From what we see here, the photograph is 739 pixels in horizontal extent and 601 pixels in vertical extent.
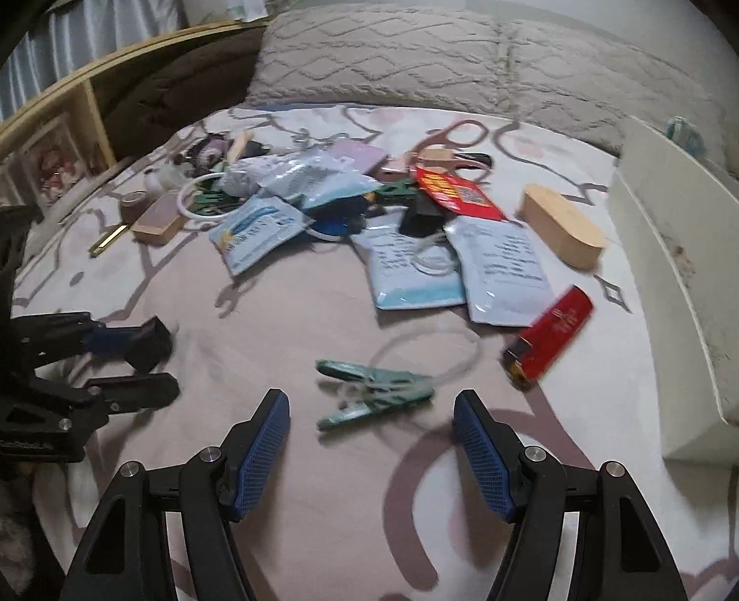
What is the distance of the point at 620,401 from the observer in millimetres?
112

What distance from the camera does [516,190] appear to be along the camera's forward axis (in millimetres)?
261

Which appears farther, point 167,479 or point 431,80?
point 431,80

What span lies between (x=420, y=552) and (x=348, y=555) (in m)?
0.027

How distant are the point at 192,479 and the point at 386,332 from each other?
11.4 cm

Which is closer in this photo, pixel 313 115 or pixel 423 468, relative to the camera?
pixel 423 468

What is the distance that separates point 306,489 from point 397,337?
0.280ft

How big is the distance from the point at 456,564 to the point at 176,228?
0.336m

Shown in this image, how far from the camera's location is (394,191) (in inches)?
9.00

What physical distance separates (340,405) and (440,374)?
0.048 meters

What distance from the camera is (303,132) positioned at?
1.119ft

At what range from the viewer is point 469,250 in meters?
0.173

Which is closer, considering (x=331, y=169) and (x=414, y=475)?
(x=414, y=475)

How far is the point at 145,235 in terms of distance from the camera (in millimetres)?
237

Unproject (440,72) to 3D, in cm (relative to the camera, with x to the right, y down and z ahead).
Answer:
(15.3, -51.0, 50.9)

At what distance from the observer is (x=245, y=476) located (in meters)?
0.067

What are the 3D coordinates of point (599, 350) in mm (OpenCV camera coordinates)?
(135, 27, 136)

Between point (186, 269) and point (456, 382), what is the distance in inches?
8.43

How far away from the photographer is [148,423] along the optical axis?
0.383 feet

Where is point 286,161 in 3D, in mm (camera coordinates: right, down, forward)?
(-80, -135, 261)

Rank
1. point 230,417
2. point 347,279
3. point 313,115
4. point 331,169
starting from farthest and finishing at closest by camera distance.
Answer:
point 313,115 → point 331,169 → point 347,279 → point 230,417

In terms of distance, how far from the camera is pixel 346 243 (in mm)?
211

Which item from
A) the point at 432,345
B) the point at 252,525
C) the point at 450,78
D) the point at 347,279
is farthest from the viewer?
the point at 450,78
